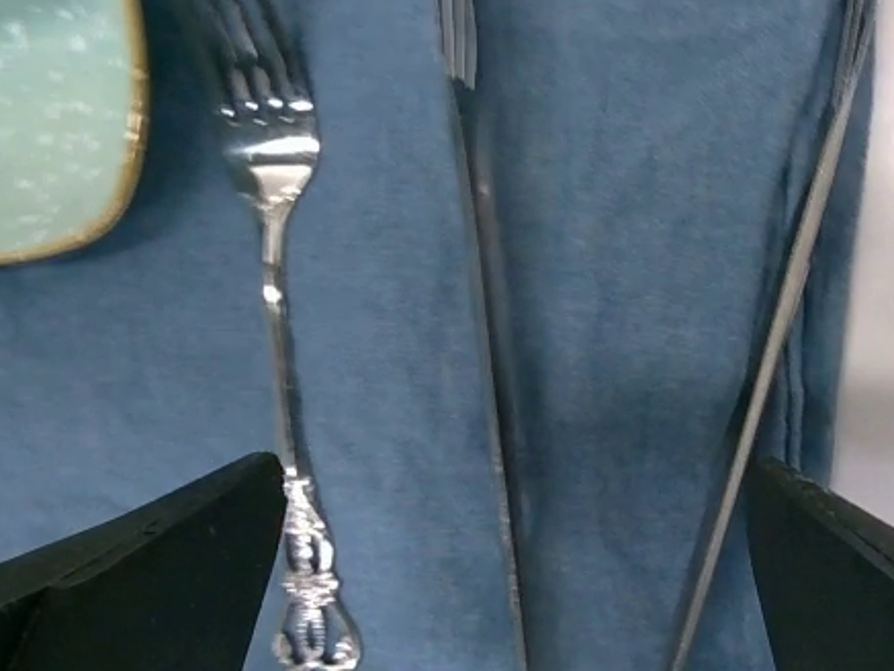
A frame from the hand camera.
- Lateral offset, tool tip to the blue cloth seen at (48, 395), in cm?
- Left by 13.1 cm
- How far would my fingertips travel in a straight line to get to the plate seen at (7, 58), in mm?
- Around 174 mm
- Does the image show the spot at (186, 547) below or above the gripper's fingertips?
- Below
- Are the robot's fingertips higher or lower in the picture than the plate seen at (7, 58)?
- Lower
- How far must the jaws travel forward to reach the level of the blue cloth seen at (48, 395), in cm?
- Around 5.5 cm
